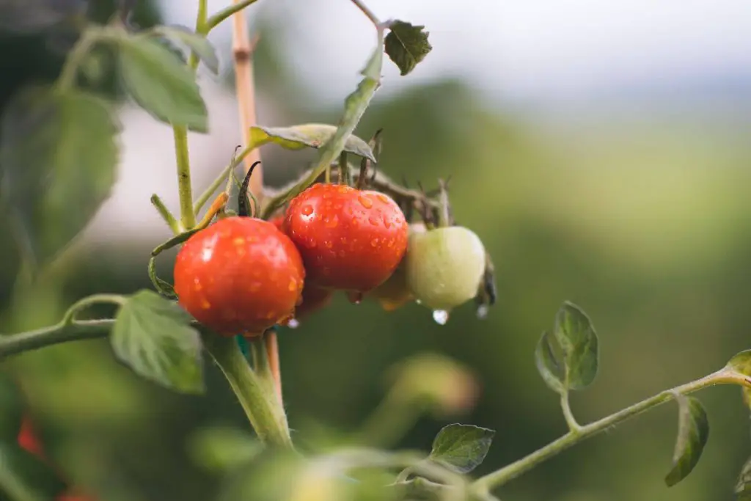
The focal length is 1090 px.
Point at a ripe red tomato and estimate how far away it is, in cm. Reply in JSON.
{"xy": [239, 276], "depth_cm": 32.0}
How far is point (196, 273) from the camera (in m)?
0.32
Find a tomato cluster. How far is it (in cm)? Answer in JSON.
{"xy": [323, 261], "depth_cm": 34.6}
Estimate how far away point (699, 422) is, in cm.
34.0
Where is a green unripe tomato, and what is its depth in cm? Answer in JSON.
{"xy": [444, 266], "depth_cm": 38.6}
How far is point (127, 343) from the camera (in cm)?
28.7
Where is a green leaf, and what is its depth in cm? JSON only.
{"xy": [307, 138], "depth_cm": 33.5}
